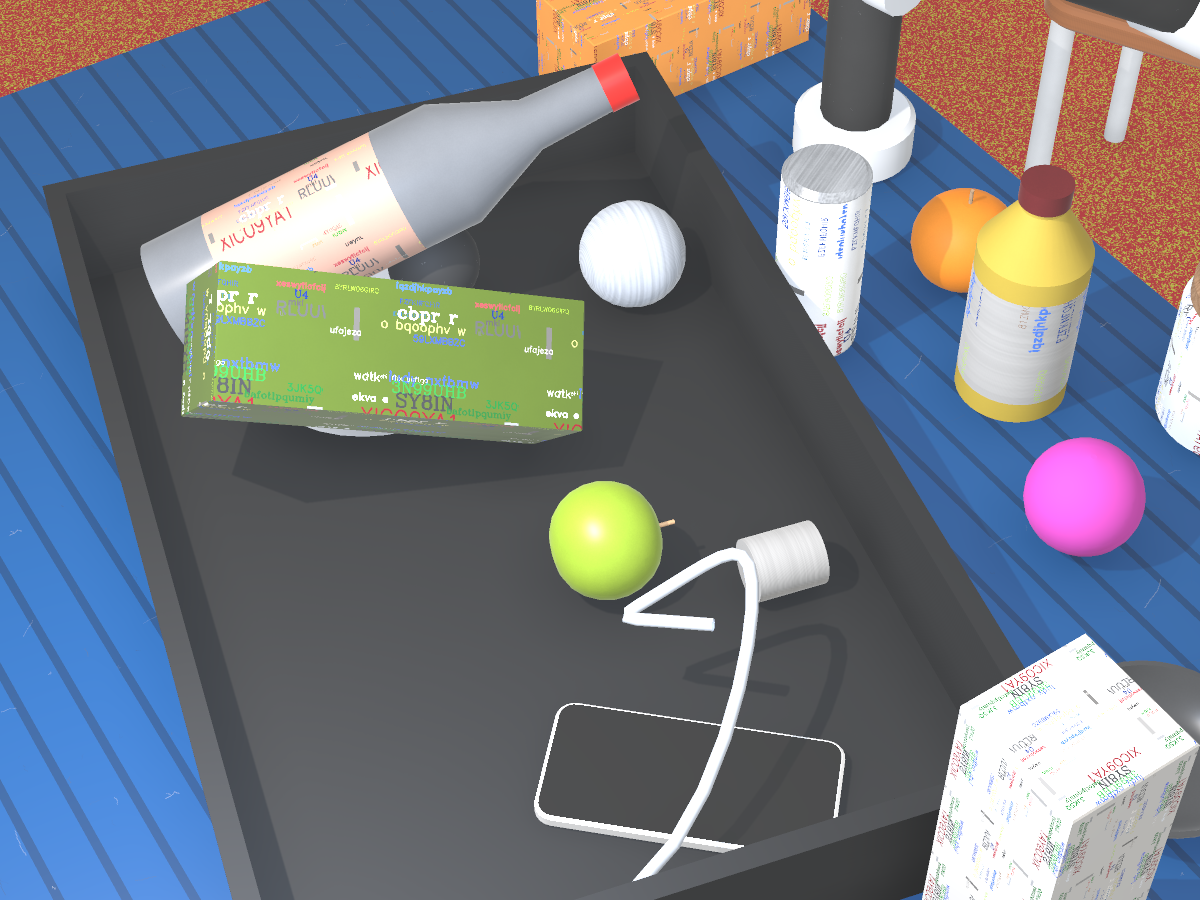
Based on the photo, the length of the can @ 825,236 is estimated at 107 mm.
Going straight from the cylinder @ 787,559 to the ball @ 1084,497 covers 165 mm.
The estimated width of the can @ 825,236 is 52 mm.
